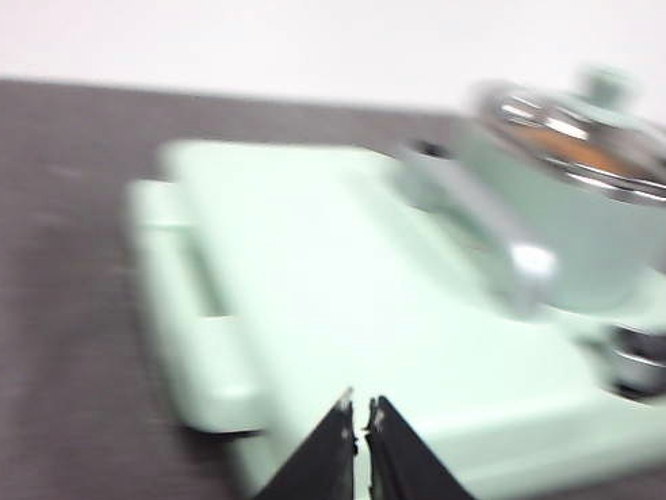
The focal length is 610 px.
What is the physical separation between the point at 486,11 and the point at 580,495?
2.125 ft

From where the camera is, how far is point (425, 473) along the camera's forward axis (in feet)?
0.289

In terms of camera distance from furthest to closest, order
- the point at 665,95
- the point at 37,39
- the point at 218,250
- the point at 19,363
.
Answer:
the point at 665,95 > the point at 37,39 > the point at 19,363 > the point at 218,250

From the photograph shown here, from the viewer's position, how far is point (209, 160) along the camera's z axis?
387 mm

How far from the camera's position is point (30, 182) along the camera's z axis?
492mm

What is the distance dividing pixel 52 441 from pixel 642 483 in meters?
0.321

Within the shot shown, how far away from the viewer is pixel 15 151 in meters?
0.528

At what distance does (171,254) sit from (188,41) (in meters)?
0.436

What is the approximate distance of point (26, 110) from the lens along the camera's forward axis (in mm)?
592

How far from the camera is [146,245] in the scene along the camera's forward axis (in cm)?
32.9

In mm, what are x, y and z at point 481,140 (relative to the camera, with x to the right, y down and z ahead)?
(93, -69, 386)

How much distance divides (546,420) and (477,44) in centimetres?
66.7

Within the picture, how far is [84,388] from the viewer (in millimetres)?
331

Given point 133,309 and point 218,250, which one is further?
point 133,309

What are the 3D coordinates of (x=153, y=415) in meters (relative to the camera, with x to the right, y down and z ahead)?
(-0.094, 0.087, 0.324)

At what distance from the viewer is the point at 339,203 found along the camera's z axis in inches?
14.70

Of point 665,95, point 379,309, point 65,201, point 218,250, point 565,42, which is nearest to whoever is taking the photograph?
point 379,309

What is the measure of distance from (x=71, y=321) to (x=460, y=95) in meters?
0.645

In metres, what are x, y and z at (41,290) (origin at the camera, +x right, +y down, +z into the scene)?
(-0.180, 0.025, 0.390)

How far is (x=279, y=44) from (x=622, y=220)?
48.8 centimetres

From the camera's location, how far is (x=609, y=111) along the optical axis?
1.245 ft

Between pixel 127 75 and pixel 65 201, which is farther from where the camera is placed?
pixel 127 75

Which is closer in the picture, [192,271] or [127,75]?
[192,271]
